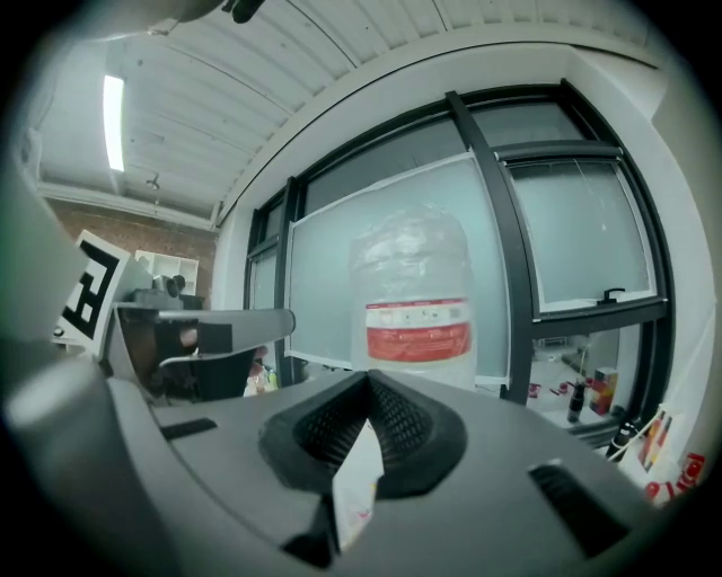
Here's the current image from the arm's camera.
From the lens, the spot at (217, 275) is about 205 cm away.
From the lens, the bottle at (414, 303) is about 26 cm away.
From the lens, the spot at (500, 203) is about 58 cm away.
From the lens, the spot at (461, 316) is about 26 cm away.
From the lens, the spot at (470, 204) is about 73 cm away.
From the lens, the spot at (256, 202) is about 194 cm away.
